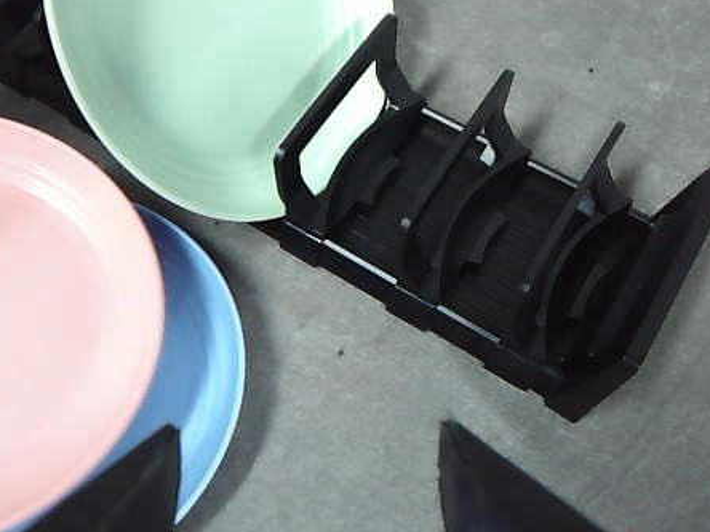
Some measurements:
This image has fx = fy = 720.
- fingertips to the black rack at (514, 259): 11 in
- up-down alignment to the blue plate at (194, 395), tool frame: down 4 in
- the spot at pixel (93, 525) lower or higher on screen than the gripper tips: lower
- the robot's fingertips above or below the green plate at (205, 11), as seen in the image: below
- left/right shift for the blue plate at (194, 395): left 2 in
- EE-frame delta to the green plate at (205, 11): left 2 in / up 3 in / forward 11 in
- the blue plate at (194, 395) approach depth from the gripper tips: 8 in
